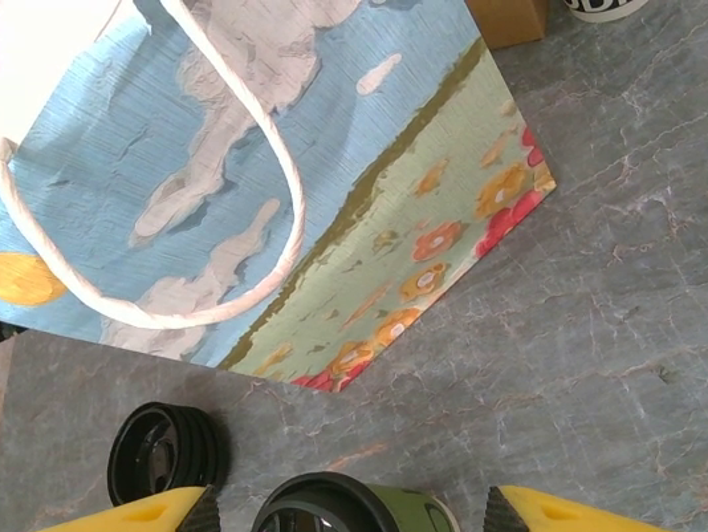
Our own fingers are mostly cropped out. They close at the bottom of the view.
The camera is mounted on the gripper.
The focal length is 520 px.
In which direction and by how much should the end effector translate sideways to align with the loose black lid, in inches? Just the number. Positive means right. -5.8
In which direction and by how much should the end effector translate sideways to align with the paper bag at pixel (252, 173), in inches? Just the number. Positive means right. -1.5
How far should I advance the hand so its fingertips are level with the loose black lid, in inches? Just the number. 10.0
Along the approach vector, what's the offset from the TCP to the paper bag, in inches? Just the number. 5.3
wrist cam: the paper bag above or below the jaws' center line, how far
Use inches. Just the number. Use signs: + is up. 1.3
